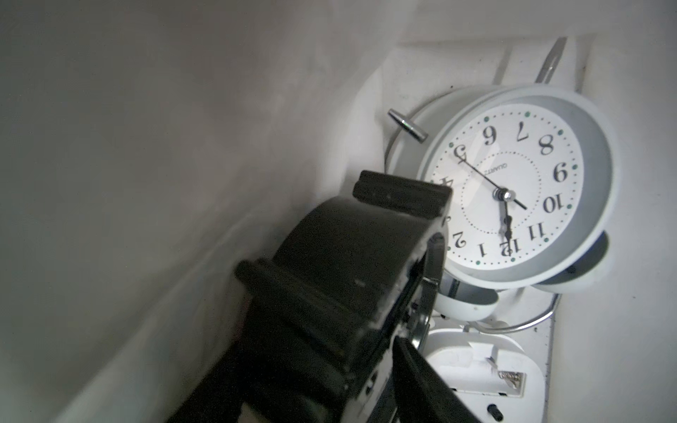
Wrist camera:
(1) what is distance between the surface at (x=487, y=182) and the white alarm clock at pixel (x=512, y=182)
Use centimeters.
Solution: About 1.8 centimeters
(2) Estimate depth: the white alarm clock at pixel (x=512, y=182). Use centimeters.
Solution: About 16.2 centimeters
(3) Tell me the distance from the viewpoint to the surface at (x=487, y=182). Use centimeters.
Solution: About 16.2 centimeters
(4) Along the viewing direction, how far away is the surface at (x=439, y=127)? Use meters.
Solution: About 0.140 meters
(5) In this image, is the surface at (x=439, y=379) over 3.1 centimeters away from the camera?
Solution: Yes
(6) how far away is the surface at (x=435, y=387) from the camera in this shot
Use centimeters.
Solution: About 6.8 centimeters
